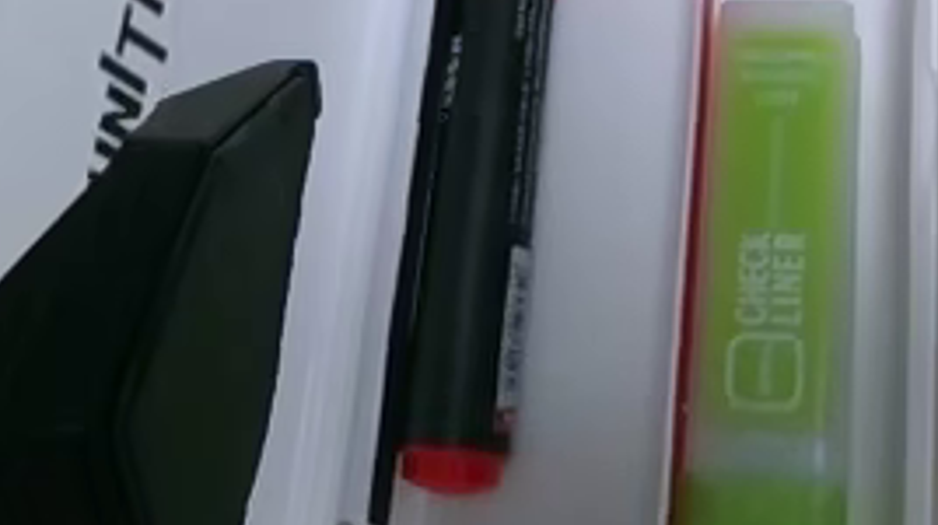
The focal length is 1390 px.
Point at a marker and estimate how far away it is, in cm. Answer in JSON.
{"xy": [470, 313], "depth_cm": 22.1}
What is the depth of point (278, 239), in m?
0.11
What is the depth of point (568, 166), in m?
0.24
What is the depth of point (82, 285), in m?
0.09
